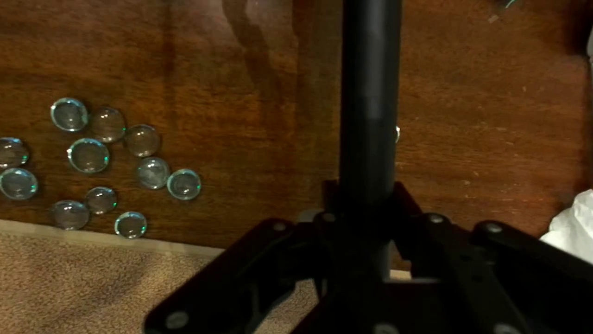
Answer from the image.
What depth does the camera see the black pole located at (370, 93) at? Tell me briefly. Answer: The z-distance from the camera to the black pole located at (370, 93) is 5.5 inches.
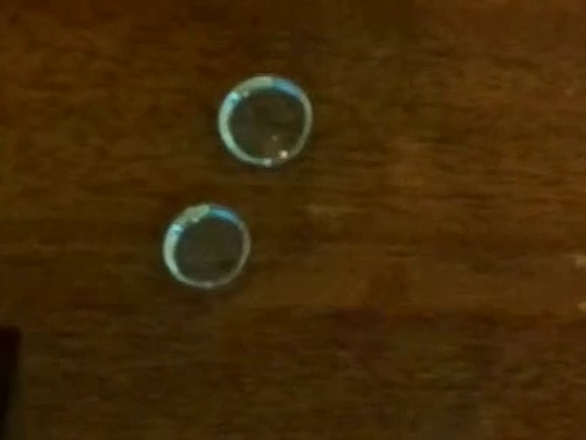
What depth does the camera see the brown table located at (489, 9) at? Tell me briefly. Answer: The z-distance from the camera to the brown table located at (489, 9) is 9.5 inches.
